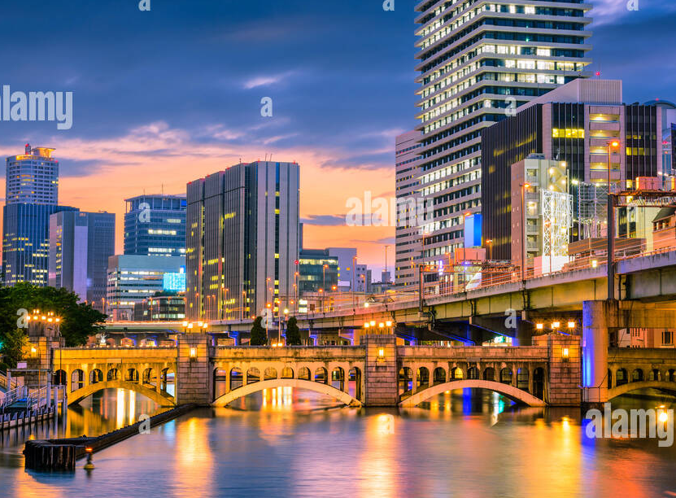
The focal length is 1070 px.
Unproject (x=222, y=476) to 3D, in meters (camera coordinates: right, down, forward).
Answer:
(-6.47, 12.77, 60.30)

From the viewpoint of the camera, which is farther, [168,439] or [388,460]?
[168,439]

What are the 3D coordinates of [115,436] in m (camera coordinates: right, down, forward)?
(-16.37, 13.86, 79.74)

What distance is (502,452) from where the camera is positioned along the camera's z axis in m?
71.8

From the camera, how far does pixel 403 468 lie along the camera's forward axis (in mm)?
63266

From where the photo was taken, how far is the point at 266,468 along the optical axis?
64321 mm

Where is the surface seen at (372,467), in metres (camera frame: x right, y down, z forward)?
(2.10, 13.05, 63.70)

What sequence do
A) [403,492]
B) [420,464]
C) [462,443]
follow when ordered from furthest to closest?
[462,443] → [420,464] → [403,492]

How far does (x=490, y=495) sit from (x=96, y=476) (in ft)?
73.9

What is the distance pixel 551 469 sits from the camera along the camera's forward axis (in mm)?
62157

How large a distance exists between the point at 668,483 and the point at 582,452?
1398cm

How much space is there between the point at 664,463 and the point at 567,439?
1363 cm

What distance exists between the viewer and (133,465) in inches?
2560

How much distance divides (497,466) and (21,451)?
105ft

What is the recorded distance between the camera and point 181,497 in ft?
175

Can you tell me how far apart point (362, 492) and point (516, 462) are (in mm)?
15048

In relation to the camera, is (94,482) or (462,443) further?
(462,443)

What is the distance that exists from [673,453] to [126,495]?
118 feet

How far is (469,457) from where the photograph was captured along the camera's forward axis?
225ft

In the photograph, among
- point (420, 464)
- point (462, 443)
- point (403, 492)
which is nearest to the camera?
point (403, 492)

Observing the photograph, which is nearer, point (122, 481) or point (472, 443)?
point (122, 481)

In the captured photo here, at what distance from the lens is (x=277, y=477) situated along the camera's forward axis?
60.6m

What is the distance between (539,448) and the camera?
73009 mm
